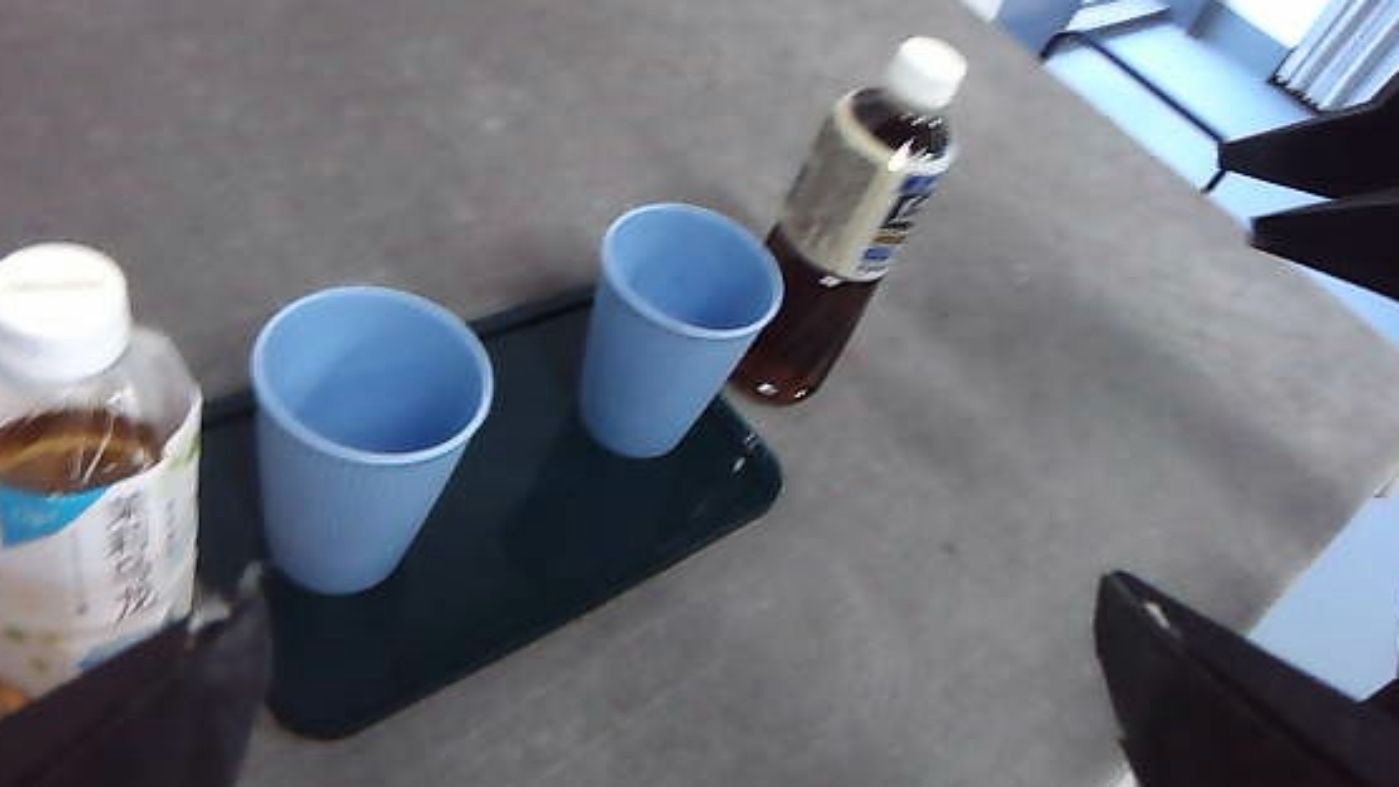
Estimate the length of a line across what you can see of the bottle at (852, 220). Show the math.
Physical size: about 6.1 cm
Opposite edges: (793, 186), (900, 248)
Size in the image = sqrt((900 - 793)^2 + (248 - 186)^2) = 124 px
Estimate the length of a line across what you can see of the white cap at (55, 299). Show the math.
Physical size: about 3.3 cm
Opposite edges: (55, 245), (55, 380)
Size in the image = 380 - 245 = 135 px
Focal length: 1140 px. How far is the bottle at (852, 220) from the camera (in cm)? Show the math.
Distance = focal length * physical size / size in the image = 1140 * 6.1 / 124 = 56.1 cm
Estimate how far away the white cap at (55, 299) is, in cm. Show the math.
Distance = focal length * physical size / size in the image = 1140 * 3.3 / 135 = 27.9 cm
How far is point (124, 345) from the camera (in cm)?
29.5
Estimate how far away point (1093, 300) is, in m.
0.83
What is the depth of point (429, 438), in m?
0.47
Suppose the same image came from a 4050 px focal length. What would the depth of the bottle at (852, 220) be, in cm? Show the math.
Distance = focal length * physical size / size in the image = 4050 * 6.1 / 124 = 199.2 cm
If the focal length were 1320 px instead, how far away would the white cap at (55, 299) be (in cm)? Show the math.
Distance = focal length * physical size / size in the image = 1320 * 3.3 / 135 = 32.3 cm
